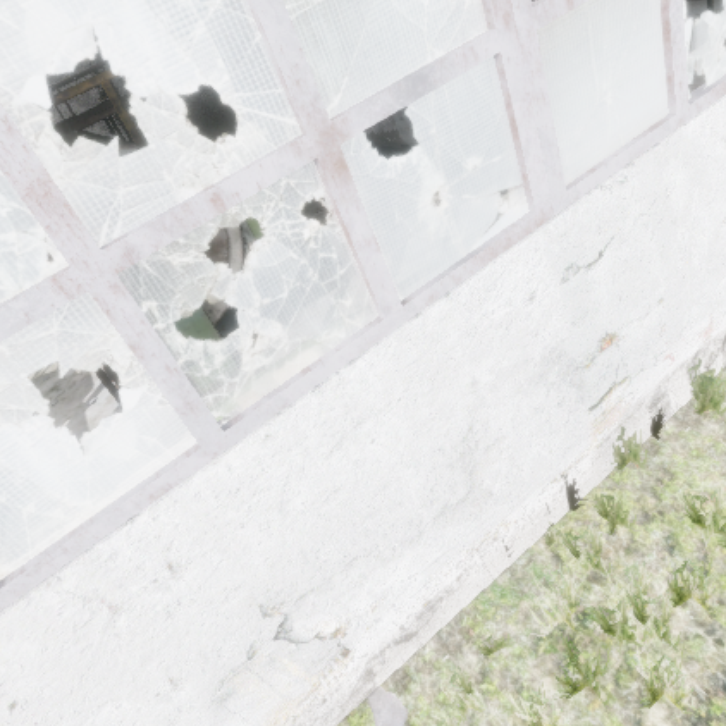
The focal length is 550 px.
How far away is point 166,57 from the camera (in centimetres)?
1737

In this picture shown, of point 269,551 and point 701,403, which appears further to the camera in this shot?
point 701,403

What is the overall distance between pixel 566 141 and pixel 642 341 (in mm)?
7144

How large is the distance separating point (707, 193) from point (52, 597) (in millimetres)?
5374

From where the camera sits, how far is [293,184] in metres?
15.2

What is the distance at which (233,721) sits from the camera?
392cm

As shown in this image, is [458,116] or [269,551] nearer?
[269,551]

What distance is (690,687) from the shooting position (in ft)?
13.2

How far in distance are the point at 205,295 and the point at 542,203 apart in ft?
23.0

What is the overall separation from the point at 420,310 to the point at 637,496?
2964 millimetres

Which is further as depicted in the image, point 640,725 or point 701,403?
point 701,403

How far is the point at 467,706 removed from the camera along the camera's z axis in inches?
171

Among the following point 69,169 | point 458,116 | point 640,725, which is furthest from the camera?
point 458,116

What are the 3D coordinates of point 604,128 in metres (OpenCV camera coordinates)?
(4.73, -4.67, 10.76)

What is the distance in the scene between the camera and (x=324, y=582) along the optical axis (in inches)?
153

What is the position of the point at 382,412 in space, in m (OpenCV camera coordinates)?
(0.11, 0.29, 3.58)

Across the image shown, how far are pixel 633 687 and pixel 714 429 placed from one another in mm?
2417

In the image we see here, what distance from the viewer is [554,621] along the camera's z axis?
178 inches

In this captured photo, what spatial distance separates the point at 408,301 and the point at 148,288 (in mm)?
6750

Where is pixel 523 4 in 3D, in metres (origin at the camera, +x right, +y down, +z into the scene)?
(0.92, -2.06, 3.02)

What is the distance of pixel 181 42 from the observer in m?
7.31

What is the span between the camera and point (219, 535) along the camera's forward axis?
327 cm

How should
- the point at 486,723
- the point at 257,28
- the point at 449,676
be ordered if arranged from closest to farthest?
the point at 257,28 → the point at 486,723 → the point at 449,676
